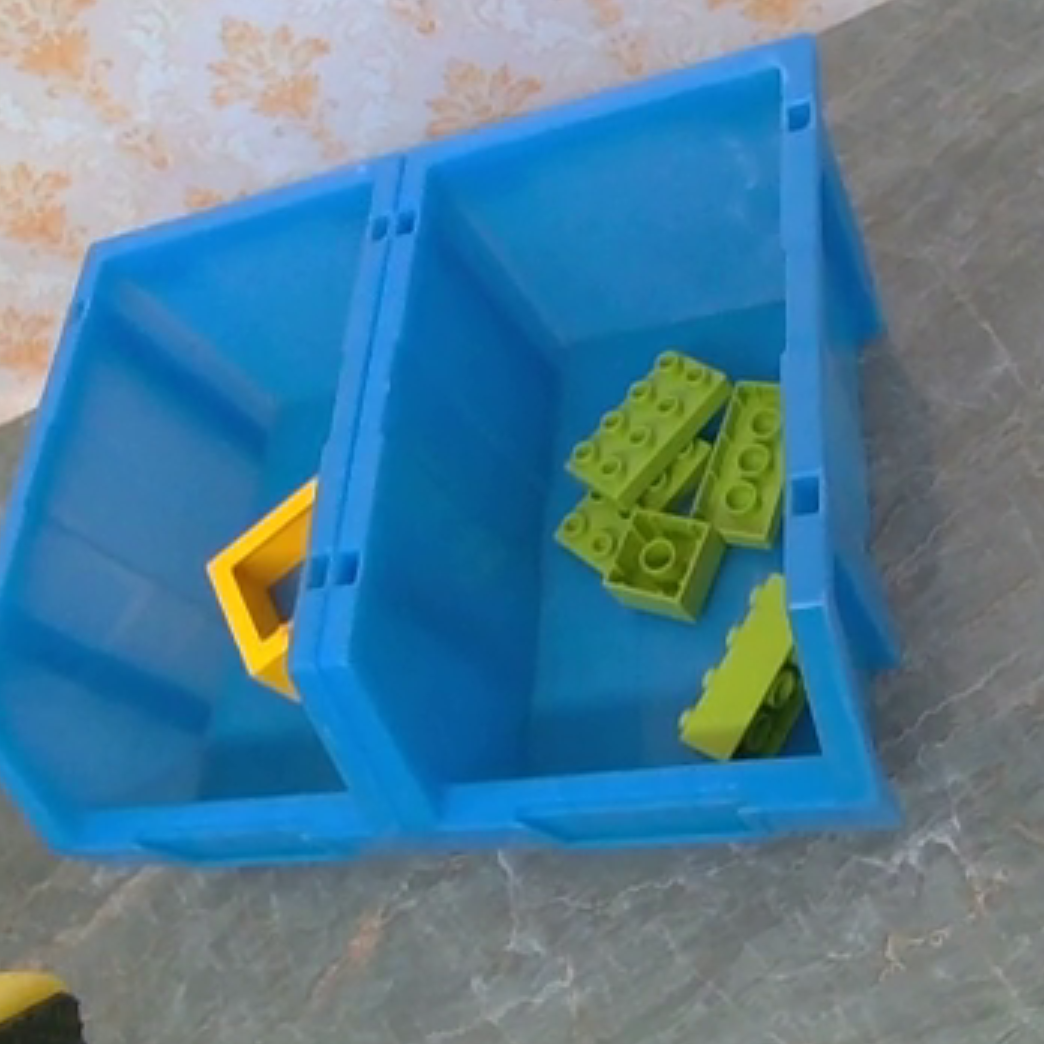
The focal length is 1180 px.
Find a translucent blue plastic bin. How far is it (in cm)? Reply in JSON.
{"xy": [577, 238], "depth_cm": 44.9}
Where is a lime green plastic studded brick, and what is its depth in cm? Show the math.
Pixel: (670, 403)
Edges: (592, 488), (704, 367)
Size in the image = √((704 - 592)² + (488 - 367)²) = 165 px
Real size ≈ 6.3 cm
Depth = focal length · real size / size in the image = 1180 · 6.3 / 165 = 45.1 cm
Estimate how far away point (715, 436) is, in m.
0.45
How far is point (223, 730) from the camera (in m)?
0.49
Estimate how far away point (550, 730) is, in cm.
43.0
